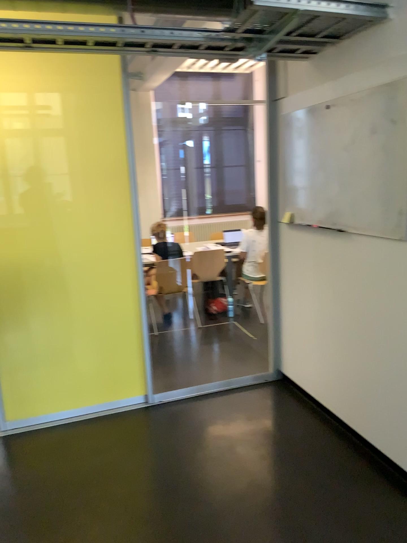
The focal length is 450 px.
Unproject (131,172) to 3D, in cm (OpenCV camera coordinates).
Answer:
(-48, -64, 306)

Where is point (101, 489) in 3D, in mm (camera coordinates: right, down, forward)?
(-546, 1215, 2439)

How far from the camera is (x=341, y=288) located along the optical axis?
2.70 m

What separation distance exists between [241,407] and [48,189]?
6.59 feet

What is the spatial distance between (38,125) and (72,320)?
131 centimetres

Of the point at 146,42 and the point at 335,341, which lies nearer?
the point at 146,42

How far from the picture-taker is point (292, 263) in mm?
3264

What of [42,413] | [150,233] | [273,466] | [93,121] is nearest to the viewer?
[273,466]

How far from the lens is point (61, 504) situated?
234cm

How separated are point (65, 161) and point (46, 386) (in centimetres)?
156

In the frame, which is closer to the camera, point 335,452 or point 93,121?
point 335,452

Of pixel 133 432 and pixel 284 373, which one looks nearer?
pixel 133 432

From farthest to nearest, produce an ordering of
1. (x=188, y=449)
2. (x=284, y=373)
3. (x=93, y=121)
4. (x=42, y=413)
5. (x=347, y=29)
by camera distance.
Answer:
(x=284, y=373), (x=42, y=413), (x=93, y=121), (x=188, y=449), (x=347, y=29)

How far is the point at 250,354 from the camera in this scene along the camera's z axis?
419 cm

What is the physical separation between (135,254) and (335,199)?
141 cm

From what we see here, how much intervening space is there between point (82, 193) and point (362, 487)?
242cm

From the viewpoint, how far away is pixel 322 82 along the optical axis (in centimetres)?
267

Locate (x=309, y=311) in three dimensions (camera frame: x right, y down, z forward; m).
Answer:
(0.73, 0.32, 3.09)

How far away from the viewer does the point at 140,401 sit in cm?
332

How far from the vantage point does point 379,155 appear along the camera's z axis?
2234mm

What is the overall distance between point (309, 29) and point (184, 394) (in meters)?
2.53

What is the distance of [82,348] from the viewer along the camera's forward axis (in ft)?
10.5

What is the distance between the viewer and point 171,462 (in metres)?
2.64
